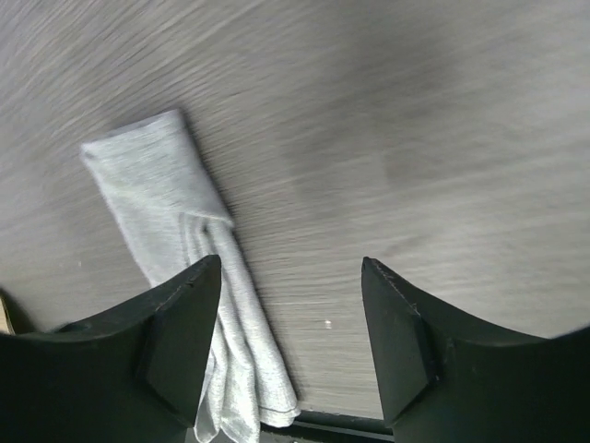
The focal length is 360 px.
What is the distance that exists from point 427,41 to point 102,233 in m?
0.282

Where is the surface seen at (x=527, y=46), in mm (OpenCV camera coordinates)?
(87, -65, 134)

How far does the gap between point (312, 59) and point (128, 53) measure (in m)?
0.114

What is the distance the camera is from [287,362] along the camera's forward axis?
0.941 feet

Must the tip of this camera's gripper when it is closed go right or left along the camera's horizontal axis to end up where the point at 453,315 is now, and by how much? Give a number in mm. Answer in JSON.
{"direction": "right", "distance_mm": 40}

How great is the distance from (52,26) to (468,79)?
24.1 centimetres

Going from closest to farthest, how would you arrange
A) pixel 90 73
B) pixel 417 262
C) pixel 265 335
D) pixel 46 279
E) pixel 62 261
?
1. pixel 417 262
2. pixel 90 73
3. pixel 265 335
4. pixel 62 261
5. pixel 46 279

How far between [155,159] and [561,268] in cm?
21.4

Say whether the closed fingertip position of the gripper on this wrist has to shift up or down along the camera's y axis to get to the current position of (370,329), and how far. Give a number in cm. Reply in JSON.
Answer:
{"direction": "down", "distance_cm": 2.2}

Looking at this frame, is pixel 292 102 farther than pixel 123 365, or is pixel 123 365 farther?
pixel 292 102

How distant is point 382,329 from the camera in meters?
0.115

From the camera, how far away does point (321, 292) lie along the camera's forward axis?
23.6 cm

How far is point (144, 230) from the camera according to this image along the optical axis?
9.87 inches

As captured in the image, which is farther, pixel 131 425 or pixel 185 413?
pixel 185 413

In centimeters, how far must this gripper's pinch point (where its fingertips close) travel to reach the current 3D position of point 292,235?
7.4

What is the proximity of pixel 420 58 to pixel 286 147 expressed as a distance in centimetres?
7.9

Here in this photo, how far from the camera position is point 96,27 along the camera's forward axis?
0.207m

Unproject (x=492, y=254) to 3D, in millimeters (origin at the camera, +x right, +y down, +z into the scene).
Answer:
(97, 16, 177)

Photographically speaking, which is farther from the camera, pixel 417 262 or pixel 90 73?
pixel 90 73

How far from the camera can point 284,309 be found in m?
0.258

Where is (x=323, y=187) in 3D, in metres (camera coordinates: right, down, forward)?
(0.015, -0.018, 0.198)

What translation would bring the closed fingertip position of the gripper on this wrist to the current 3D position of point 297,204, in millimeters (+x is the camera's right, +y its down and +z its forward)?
(3, -28, 61)

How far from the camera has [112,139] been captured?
20.1cm

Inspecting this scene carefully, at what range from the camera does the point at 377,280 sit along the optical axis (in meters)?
0.123

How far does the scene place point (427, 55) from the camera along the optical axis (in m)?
0.148

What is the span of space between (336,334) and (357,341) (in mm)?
14

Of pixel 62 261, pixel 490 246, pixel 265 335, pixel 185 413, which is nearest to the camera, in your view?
pixel 185 413
